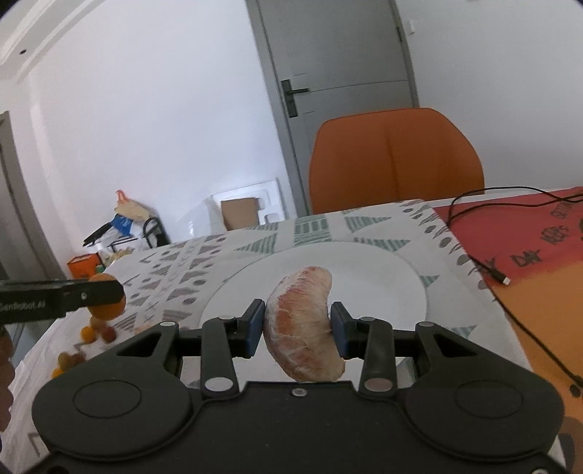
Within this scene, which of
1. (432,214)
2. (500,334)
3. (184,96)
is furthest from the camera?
(184,96)

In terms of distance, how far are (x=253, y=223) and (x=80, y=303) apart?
1.641 meters

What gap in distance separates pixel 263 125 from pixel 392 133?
1.077m

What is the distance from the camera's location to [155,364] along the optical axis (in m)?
0.059

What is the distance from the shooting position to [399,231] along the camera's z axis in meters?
0.380

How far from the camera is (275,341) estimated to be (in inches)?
4.28

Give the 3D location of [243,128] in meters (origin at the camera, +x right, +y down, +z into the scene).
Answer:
(-0.349, -0.698, 1.567)

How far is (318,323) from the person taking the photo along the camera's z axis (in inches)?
4.46

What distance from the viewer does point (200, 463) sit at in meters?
0.033

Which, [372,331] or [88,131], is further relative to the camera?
[88,131]

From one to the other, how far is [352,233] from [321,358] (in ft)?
1.013

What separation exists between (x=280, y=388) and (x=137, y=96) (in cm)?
207.4

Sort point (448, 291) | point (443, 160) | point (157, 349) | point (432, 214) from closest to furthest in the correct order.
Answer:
point (157, 349) → point (448, 291) → point (432, 214) → point (443, 160)

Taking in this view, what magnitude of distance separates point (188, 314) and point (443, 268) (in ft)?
1.001

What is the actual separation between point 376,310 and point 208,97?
169.8 centimetres

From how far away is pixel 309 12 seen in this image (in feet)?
3.926

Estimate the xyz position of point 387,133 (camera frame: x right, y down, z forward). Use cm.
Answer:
(24.2, -29.8, 68.9)

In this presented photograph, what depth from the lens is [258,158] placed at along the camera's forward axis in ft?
5.414

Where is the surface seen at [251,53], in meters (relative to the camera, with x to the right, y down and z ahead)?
(-0.289, -1.135, 1.339)

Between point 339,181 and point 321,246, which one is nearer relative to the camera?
point 321,246

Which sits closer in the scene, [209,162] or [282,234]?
[282,234]

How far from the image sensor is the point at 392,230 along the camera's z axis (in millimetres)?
384

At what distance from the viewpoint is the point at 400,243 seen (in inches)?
13.78
